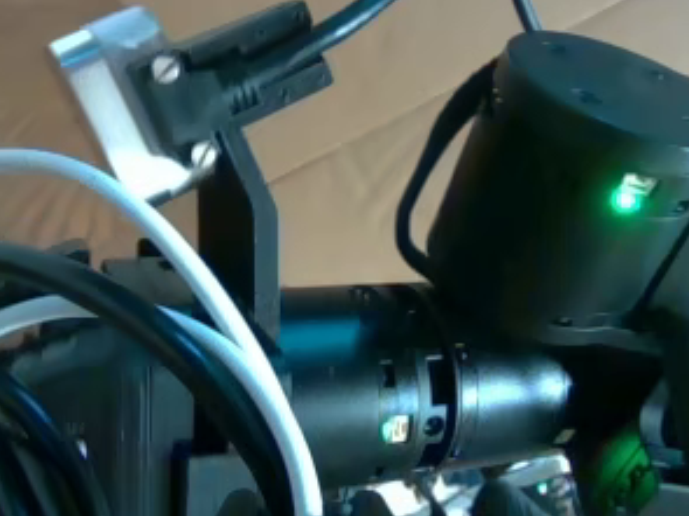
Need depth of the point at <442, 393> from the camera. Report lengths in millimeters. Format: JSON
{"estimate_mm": 192}
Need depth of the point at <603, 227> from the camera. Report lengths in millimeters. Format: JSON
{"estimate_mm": 171}
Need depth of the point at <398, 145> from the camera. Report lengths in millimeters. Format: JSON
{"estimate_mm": 893}
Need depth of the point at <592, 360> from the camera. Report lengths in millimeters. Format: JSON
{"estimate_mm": 201}
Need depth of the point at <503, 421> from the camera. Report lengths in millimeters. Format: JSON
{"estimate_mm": 198}
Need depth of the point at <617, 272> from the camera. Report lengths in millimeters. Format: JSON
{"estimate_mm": 179}
